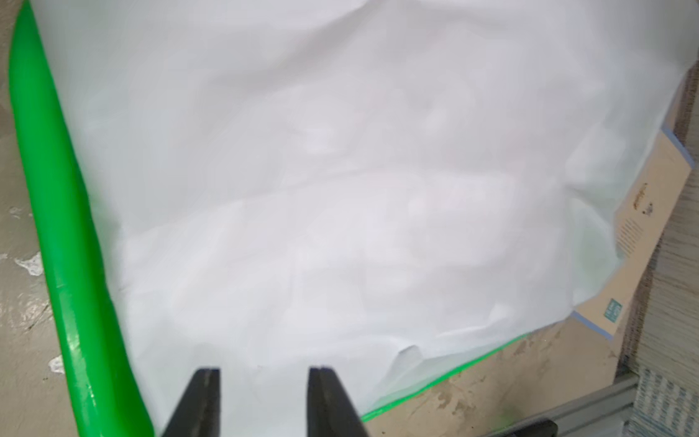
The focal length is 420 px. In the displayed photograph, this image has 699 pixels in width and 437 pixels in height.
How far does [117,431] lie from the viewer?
18.4cm

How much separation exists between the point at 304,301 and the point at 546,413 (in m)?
0.537

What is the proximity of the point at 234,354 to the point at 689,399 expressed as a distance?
2.457 feet

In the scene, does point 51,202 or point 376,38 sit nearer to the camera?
point 51,202

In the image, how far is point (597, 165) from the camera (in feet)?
0.973

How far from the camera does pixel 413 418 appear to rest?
0.475m

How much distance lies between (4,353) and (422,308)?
0.827 ft

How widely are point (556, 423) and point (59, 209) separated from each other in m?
0.668

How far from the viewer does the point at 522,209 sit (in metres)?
0.270

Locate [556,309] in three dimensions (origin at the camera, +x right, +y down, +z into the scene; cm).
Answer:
(13.2, 5.2, 31.5)

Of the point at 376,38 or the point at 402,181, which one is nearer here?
the point at 376,38

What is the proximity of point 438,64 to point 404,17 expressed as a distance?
0.029m

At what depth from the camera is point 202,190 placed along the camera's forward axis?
158 mm

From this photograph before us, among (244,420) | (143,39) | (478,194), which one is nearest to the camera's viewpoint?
(143,39)

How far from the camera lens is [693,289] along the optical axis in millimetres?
697

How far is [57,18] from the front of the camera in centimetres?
11.6

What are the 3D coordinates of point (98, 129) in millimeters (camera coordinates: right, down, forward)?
(-88, -29, 131)

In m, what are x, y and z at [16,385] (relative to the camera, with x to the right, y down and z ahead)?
(-0.210, 0.099, 0.245)

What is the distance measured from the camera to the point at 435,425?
500 millimetres

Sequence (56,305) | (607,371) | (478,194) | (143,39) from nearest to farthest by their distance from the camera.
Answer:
(143,39)
(56,305)
(478,194)
(607,371)

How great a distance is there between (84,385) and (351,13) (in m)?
0.187

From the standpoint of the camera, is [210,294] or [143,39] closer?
[143,39]

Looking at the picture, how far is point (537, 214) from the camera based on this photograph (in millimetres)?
278
